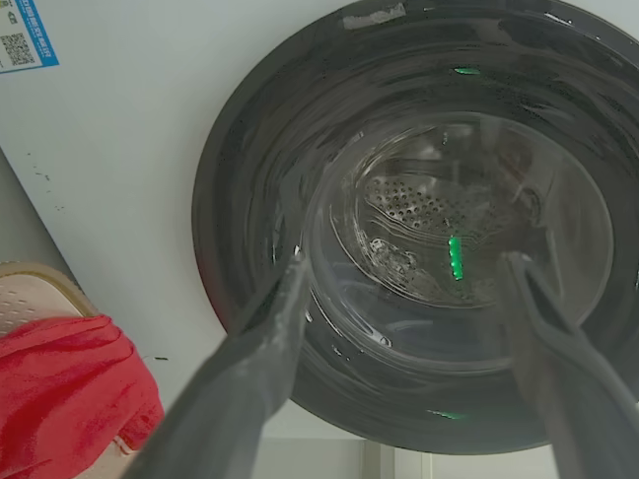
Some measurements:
Input: Depth of the surface at x=601, y=267 from the viewer?
A) 835 millimetres B) 430 millimetres
Output: B)
Input: distance from camera to the surface at x=103, y=255?
A) 1237 millimetres B) 626 millimetres
Output: B)
Input: The surface at x=217, y=35: more than 800 millimetres from the lens or not?
A) No B) Yes
Output: A)
Input: Please tell me the depth of the surface at x=15, y=399 as seen from the camera.
A) 502 millimetres B) 241 millimetres C) 1046 millimetres
Output: A)
Input: Tell me the distance between the camera and the surface at x=403, y=240.
A) 196 millimetres B) 526 millimetres C) 321 millimetres D) 119 millimetres
Output: B)
Input: Checking: how far is the surface at x=44, y=446 from the surface at x=217, y=35?
A) 684 millimetres B) 415 millimetres
Output: B)
Input: Camera distance of the surface at x=165, y=92?
A) 332 millimetres B) 479 millimetres
Output: B)
Input: camera to the surface at x=44, y=446 distance pls
A) 504 millimetres B) 305 millimetres
Output: A)
